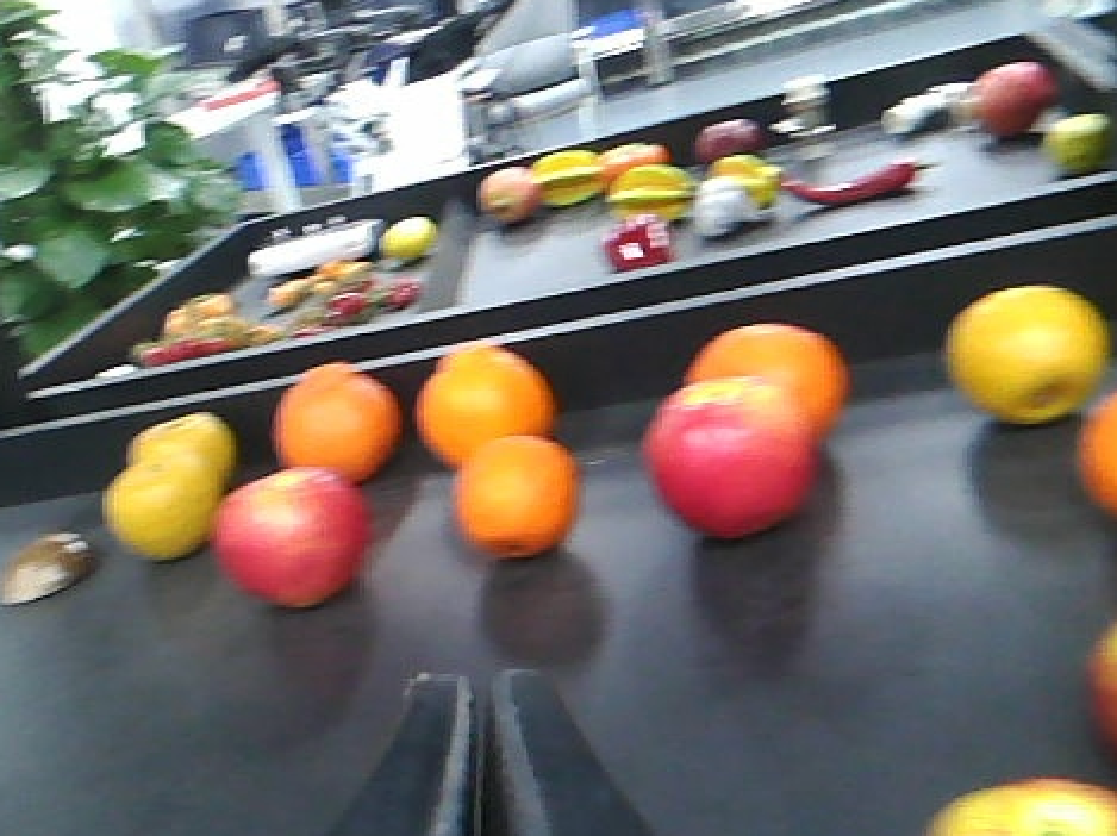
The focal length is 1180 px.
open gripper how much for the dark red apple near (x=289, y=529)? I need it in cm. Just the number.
10.1
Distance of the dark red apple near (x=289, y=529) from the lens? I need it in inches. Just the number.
29.1
